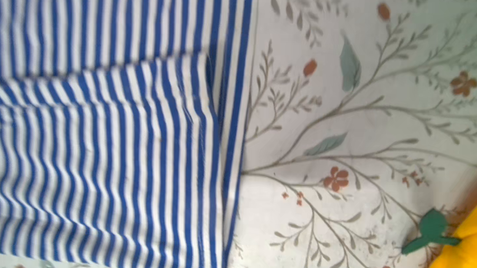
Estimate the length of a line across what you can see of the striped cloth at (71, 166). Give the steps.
Actual size ≈ 12.4 cm
Opposite edges: (71, 76), (71, 260)
Apparent size = 260 - 76 = 184 px
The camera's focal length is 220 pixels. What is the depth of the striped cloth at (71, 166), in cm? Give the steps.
Depth = focal length × actual size / apparent size = 220 × 12.4 / 184 = 14.8 cm
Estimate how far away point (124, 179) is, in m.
0.155
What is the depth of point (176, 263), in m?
0.163
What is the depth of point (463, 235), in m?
0.134
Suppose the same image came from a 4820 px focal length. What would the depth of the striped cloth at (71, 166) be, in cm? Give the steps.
Depth = focal length × actual size / apparent size = 4820 × 12.4 / 184 = 324.8 cm
